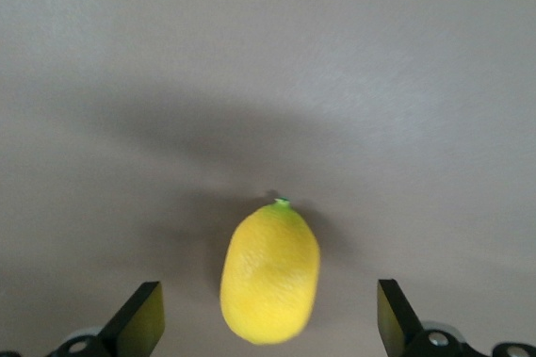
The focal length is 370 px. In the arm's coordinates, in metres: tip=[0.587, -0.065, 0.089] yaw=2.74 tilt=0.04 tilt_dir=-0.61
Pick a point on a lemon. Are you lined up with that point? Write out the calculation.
Lemon: pixel (270, 273)
Spot straight below the gripper: (279, 243)
Gap right in the image ≈ -0.005 m
Gap up in the image ≈ -0.016 m
Image right, in the arm's axes = (cos(yaw), sin(yaw)) = (cos(2.74), sin(2.74)) = (-0.920, 0.391)
Image up, in the arm's axes = (-sin(yaw), cos(yaw)) = (-0.391, -0.920)
Move = gap right · image right + gap up · image up = -0.005 · (-0.920, 0.391) + (-0.016) · (-0.391, -0.920) = (0.011, 0.013) m
New position = tip + move = (0.587, -0.065) + (0.011, 0.013) = (0.598, -0.052) m
Distance to move = √(0.011² + 0.013²) = 0.017 m
Lined up (within 0.02 m)? 0.017 < 0.02, so yes
